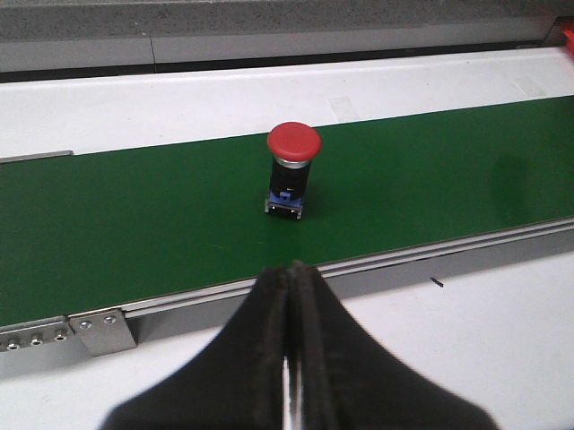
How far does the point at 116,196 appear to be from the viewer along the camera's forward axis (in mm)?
357

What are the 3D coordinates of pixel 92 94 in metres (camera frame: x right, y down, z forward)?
(-0.233, -0.120, 0.529)

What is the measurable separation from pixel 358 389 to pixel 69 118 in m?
0.518

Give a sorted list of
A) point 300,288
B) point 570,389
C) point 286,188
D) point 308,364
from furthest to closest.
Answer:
point 570,389
point 286,188
point 300,288
point 308,364

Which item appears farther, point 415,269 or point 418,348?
point 415,269

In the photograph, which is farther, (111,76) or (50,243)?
(111,76)

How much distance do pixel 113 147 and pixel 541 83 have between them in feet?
1.890

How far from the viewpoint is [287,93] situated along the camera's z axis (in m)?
0.565

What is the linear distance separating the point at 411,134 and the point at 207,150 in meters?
0.198

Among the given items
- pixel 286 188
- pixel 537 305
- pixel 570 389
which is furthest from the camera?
pixel 537 305

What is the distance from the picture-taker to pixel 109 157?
383 mm

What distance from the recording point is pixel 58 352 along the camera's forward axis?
0.343 meters

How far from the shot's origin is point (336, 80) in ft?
1.941

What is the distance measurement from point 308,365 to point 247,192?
0.981 feet

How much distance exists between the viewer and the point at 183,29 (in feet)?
1.718

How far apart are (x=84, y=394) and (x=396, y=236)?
26.5 centimetres

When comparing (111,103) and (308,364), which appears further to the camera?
(111,103)

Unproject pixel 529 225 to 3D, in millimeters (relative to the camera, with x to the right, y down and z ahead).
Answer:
(204, 26, 374)

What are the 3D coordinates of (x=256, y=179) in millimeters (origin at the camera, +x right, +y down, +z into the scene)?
(-27, -13, 381)

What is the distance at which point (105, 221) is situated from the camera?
34.1 centimetres

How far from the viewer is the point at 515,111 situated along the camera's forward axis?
1.538ft

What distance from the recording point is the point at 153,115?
1.697ft

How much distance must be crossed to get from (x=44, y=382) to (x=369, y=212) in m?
0.281
